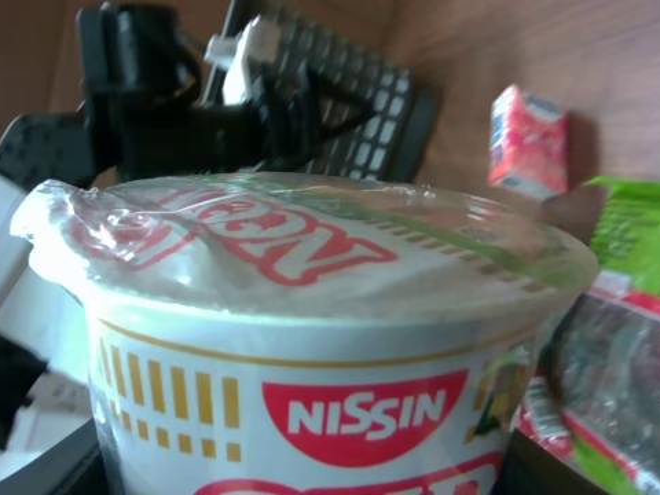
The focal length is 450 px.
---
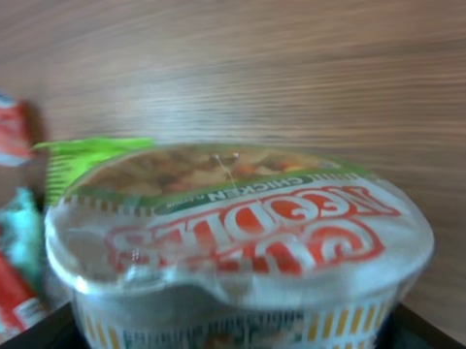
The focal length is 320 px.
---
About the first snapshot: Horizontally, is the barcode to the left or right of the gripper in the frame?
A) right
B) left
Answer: A
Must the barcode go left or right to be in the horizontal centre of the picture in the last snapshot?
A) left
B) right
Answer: B
